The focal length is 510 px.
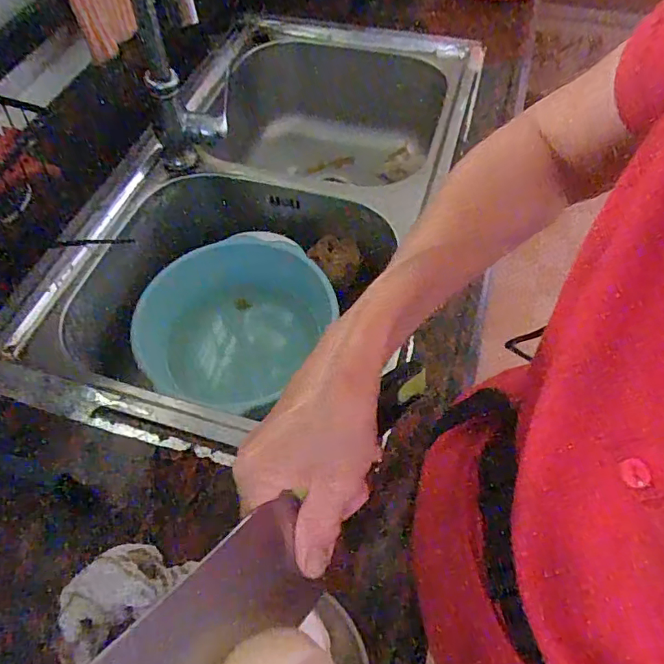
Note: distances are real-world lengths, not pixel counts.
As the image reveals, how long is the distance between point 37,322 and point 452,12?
2.648 feet

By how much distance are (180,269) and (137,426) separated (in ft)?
0.93

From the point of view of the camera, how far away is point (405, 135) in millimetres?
967

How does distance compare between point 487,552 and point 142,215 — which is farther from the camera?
point 142,215

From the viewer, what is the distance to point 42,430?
18.88 inches

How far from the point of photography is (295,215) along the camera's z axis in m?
0.72

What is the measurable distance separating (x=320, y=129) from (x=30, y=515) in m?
0.79

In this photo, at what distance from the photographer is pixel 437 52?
0.84 m

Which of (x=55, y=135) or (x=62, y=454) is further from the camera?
(x=55, y=135)

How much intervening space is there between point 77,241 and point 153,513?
1.142 ft

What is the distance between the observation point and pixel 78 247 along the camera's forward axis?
2.004 feet

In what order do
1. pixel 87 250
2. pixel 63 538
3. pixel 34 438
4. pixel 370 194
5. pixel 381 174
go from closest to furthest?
pixel 63 538 → pixel 34 438 → pixel 87 250 → pixel 370 194 → pixel 381 174

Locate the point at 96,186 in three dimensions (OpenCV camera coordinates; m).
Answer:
(-0.300, -0.185, 0.646)

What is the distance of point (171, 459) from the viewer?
479 millimetres

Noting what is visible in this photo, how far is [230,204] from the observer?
72.1 cm

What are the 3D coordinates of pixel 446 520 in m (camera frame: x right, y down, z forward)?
(0.070, 0.116, 0.317)

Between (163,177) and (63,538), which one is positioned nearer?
(63,538)

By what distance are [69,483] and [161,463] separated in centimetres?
8.1

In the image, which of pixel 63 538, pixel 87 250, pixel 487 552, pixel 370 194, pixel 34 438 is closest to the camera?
pixel 487 552

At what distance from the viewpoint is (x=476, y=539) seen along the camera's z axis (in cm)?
30.7

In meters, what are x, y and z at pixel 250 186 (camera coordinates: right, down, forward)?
(-0.115, -0.204, 0.717)

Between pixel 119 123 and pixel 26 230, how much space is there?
184 mm

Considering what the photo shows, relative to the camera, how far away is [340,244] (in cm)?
73.0
